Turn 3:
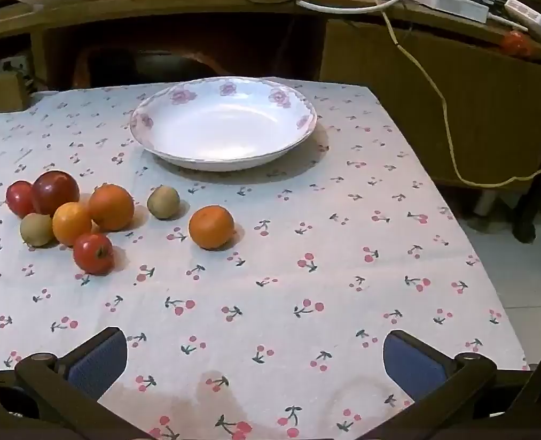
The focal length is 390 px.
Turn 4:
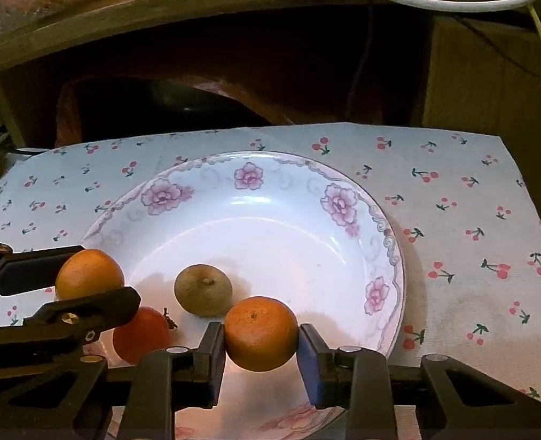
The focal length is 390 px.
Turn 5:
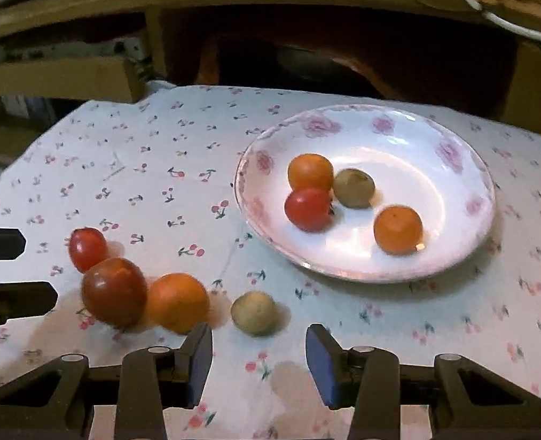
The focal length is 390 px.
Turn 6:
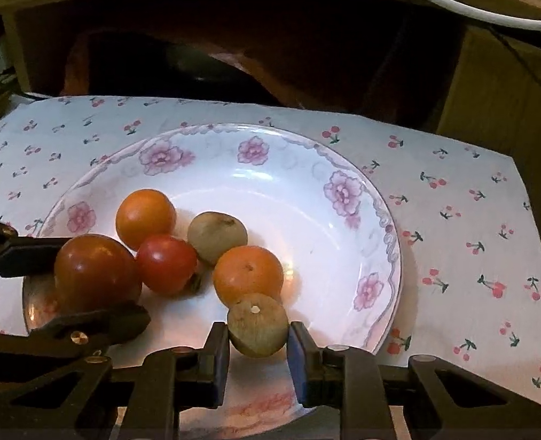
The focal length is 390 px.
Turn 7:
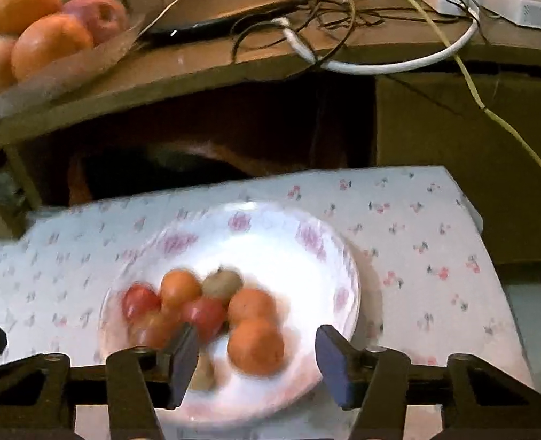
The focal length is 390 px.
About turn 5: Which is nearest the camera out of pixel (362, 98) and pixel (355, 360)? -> Pixel (355, 360) is closer.
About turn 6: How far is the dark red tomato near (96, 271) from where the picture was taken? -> 5.9 inches, roughly.
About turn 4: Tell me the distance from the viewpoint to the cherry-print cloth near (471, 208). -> About 9.2 inches.
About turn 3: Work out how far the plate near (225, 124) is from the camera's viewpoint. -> About 16.1 inches from the camera.
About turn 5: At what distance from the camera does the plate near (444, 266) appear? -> Approximately 7.9 inches.
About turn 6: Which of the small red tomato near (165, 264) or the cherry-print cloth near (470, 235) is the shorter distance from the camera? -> Closer: the small red tomato
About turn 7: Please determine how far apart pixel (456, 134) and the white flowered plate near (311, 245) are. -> Just about 7.3 inches.
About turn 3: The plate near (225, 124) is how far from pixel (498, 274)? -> I'd say 22.6 inches.
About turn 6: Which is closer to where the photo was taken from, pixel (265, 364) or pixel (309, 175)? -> Looks like pixel (265, 364).
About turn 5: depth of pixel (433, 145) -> The depth is 11.7 inches.
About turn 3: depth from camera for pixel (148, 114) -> Estimated at 15.3 inches.
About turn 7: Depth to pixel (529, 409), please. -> The depth is 2.3 inches.
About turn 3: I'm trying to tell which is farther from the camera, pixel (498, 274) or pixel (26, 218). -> Pixel (498, 274) sits farther back.
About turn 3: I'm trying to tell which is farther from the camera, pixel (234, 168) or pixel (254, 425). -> Pixel (234, 168) is more distant.
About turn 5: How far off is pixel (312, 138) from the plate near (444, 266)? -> About 6.5 inches.
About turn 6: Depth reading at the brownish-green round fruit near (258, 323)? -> It's about 5.4 inches away.
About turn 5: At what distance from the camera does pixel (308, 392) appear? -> The depth is 7.6 inches.
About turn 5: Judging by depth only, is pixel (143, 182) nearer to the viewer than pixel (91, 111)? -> Yes
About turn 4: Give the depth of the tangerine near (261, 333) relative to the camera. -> Roughly 5.4 inches.
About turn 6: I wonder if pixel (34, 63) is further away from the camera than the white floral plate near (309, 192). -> Yes
